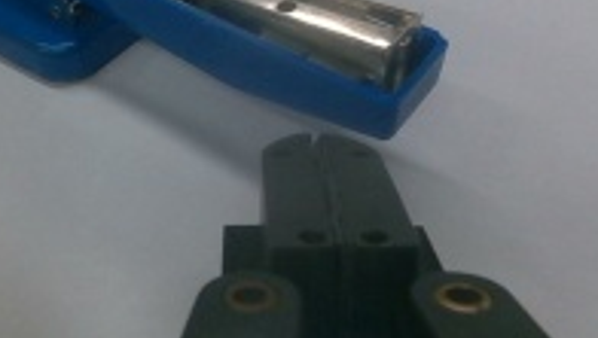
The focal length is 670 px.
Q: Range to point (x=504, y=190)?
A: Roughly 15.4 centimeters.
Q: How distant is point (x=504, y=190) from point (x=553, y=184)?
A: Roughly 1.2 centimeters.
Q: distance camera point (x=553, y=184)
A: Roughly 15.6 centimeters.
Q: Looking at this photo, what's the depth of point (x=389, y=129)?
A: Roughly 12.7 centimeters.
Q: How much is the distance from point (x=32, y=312) to point (x=547, y=22)?
A: Roughly 15.7 centimeters.
Q: Where along the depth axis is point (x=355, y=19), counting from the camera?
A: Roughly 12.9 centimeters.
Q: Camera distance of point (x=25, y=312)?
A: Roughly 12.8 centimeters.
